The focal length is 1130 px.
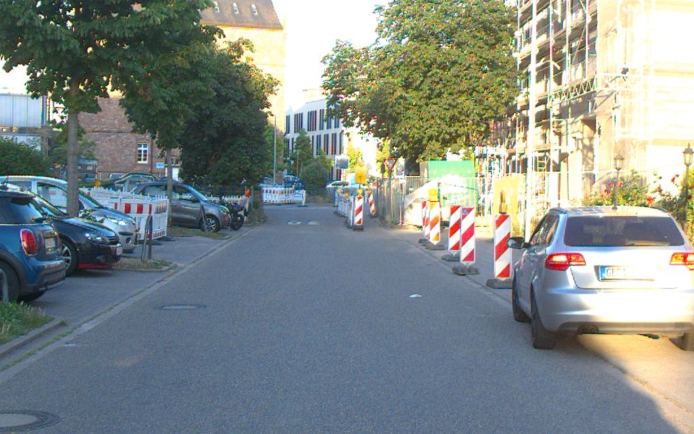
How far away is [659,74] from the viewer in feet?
116

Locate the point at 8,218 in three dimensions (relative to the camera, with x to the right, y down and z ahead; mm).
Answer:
(-4079, 19, 13668)

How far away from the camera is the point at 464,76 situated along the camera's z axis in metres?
46.9

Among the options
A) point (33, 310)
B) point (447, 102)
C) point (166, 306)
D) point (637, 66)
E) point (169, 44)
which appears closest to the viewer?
point (33, 310)

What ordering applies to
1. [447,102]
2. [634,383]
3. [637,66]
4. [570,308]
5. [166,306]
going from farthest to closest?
[447,102]
[637,66]
[166,306]
[570,308]
[634,383]

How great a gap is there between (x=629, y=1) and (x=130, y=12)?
17.7 meters

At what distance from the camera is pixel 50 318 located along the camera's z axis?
1370 centimetres

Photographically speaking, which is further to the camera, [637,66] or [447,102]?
[447,102]

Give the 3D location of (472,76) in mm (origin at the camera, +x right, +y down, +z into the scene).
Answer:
(5181, -5581, 46806)

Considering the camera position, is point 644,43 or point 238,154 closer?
point 644,43

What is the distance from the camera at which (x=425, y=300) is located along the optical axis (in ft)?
55.0

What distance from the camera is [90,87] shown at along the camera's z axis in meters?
22.3

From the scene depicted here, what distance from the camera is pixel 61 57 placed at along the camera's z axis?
19.8 m

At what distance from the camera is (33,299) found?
1379 cm

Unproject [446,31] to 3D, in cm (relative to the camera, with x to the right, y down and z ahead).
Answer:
(425, -751, 4794)

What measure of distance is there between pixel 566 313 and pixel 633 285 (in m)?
0.68

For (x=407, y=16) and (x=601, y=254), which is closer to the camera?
(x=601, y=254)

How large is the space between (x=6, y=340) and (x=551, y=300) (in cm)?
532

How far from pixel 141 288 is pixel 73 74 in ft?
16.3

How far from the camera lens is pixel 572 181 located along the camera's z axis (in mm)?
44352

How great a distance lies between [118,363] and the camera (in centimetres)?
1042

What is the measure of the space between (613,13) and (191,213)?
14.7m

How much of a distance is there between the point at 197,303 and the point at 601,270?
23.0 ft
